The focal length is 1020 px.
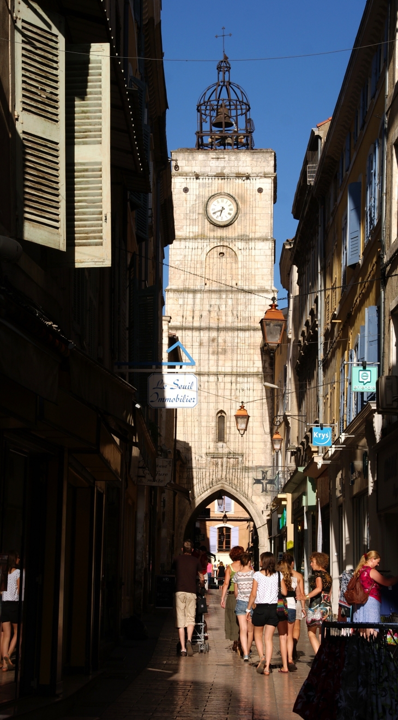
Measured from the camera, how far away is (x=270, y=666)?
13023mm

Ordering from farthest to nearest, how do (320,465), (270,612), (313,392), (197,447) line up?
(197,447)
(313,392)
(320,465)
(270,612)

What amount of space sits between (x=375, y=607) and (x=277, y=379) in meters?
35.8

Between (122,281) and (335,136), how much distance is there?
799 cm

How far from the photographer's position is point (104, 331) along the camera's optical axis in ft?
44.9

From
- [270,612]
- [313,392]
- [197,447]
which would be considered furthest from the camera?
[197,447]

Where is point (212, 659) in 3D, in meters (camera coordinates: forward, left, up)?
(13.77, -0.18, -4.04)

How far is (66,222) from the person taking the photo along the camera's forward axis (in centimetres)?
762

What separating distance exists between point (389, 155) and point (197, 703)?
8566mm

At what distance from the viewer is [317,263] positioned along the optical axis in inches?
1028

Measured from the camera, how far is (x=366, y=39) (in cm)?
1692

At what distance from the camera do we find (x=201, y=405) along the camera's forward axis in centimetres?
5172

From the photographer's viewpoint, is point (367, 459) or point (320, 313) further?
point (320, 313)

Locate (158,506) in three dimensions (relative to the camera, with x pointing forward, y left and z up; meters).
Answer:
(36.75, 1.46, -5.26)

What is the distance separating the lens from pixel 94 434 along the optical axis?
9.21m

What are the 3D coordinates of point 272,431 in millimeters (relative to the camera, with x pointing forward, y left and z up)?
(51031, -3696, -3573)

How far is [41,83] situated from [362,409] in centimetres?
966

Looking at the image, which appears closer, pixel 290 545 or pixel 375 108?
pixel 375 108

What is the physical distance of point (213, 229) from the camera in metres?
54.5

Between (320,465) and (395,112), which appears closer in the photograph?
(395,112)

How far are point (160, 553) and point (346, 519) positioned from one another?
21.2 m

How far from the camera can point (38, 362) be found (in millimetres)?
5953

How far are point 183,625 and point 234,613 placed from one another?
1.19 meters
